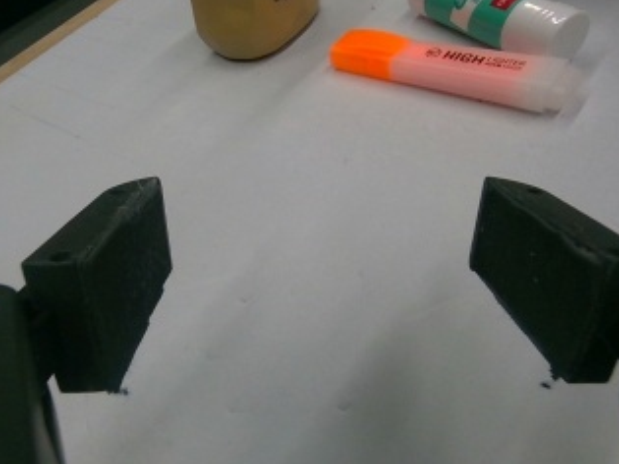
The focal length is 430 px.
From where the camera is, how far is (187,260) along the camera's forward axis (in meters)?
0.180

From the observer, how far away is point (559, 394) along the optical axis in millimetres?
120

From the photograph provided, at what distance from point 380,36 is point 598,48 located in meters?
0.103

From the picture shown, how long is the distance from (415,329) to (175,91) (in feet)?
0.702

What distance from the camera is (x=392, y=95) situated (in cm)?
21.7

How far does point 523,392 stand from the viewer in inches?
4.80

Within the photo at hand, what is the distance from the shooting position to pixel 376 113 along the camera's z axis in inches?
8.32

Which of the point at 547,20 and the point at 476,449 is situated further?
the point at 547,20

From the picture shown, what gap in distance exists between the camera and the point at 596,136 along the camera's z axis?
0.172 meters

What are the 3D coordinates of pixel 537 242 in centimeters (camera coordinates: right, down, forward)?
(4.5, 0.2, 8.5)

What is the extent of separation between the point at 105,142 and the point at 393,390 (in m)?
0.217

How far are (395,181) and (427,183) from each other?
0.042 feet

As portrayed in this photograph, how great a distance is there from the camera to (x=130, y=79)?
29.3cm

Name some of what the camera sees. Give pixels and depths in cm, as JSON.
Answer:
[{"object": "highlighter", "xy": [456, 71], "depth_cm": 19.6}]

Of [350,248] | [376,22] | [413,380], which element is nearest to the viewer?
[413,380]

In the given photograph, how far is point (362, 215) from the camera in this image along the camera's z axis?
17.4 centimetres

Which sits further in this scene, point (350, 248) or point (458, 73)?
point (458, 73)

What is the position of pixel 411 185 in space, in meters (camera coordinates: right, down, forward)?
(0.042, -0.019, 0.177)
